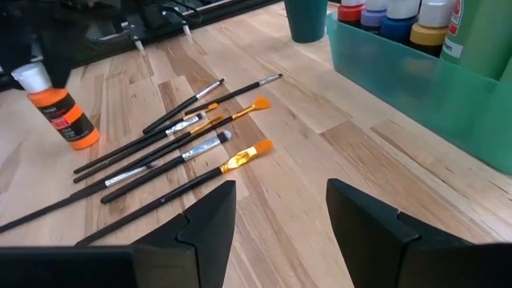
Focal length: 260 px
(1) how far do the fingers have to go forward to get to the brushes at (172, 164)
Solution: 13.6cm
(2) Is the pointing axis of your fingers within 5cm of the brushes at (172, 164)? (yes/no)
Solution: No
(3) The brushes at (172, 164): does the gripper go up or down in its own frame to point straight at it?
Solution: Down
